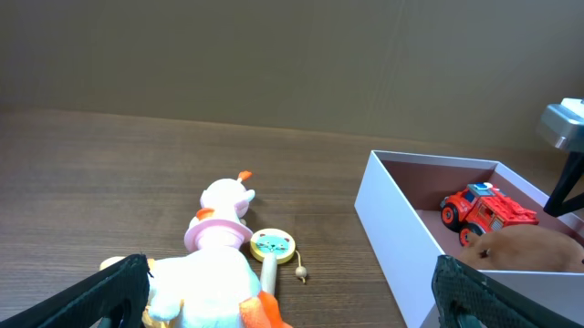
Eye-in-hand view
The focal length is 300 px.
**Question:** In the approach direction, what's the distance between the fingertips and the red toy truck (centimeters)?
**Answer:** 23

**Question:** What's the sideways correction so the jaws line up with the red toy truck (centimeters)? Use signs: + is right.
**Answer:** +23

